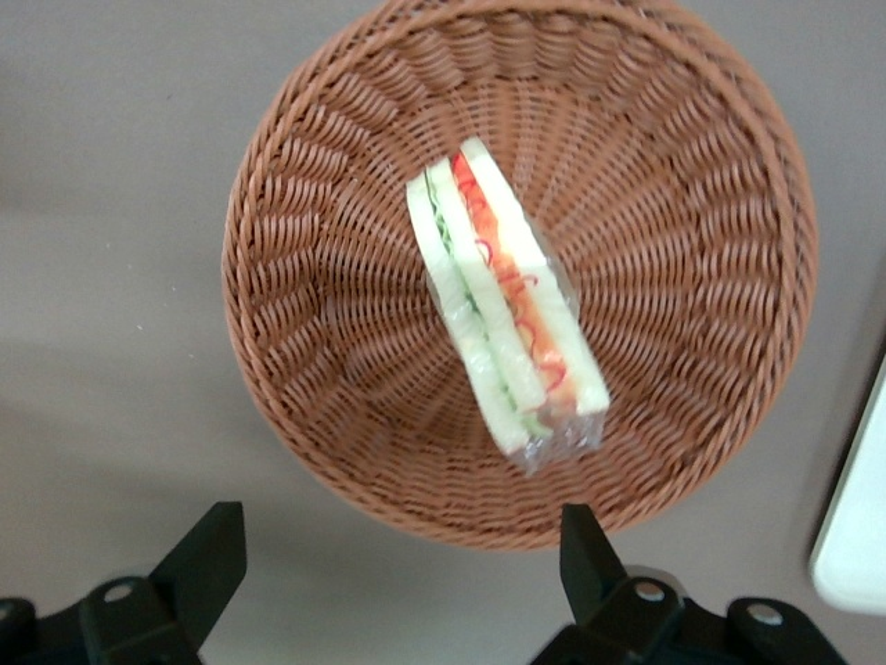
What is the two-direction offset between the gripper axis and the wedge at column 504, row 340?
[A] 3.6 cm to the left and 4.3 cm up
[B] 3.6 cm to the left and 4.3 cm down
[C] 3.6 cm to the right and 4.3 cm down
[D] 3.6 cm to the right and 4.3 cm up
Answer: D
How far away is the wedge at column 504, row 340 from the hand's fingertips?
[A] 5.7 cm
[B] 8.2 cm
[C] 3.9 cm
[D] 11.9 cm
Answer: B
